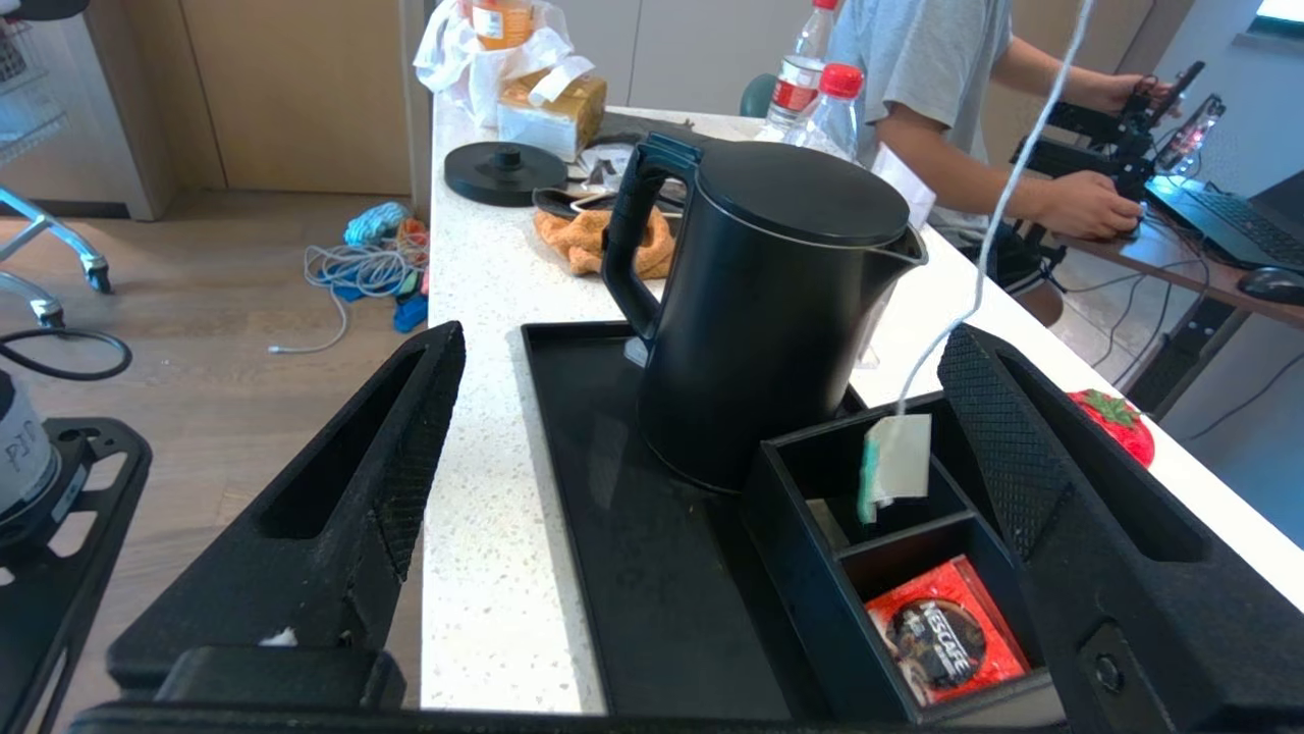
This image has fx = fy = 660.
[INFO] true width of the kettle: 18.9 cm.
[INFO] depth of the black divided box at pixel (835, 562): 31.6 cm.
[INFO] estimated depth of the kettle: 32.8 cm.
